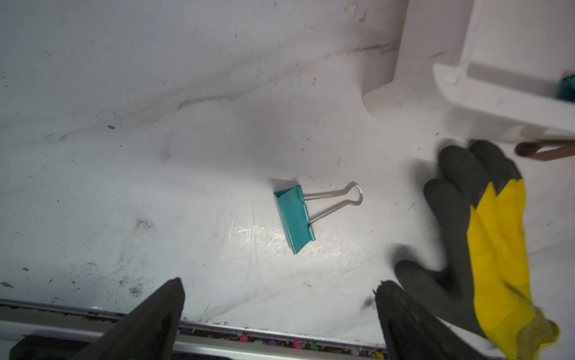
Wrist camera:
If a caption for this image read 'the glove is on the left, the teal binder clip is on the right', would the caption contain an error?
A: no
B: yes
B

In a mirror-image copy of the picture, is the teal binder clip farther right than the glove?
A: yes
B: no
A

